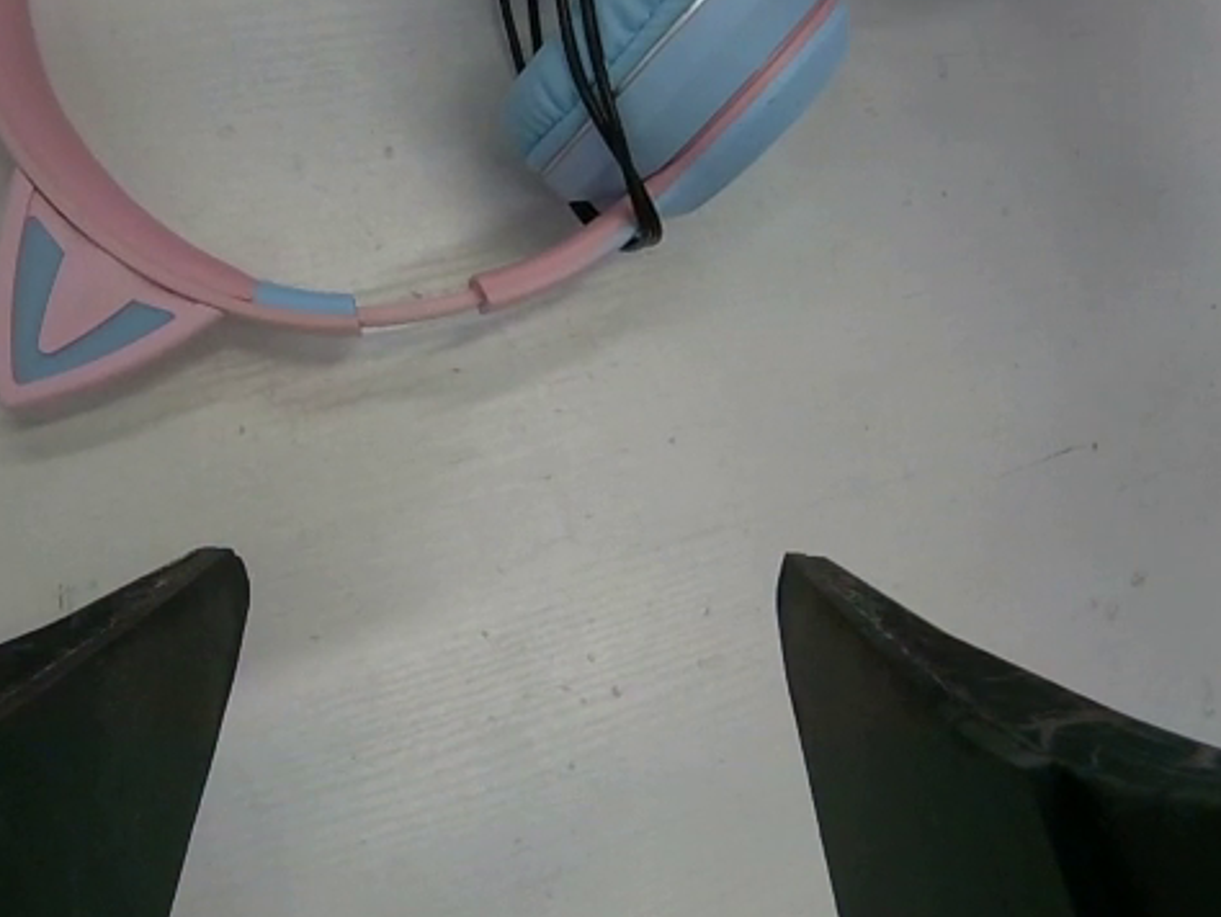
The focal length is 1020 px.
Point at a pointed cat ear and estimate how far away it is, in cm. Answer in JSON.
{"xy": [83, 323], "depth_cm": 22.1}
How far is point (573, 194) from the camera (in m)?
0.247
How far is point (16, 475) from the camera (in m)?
0.238
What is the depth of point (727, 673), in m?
0.292
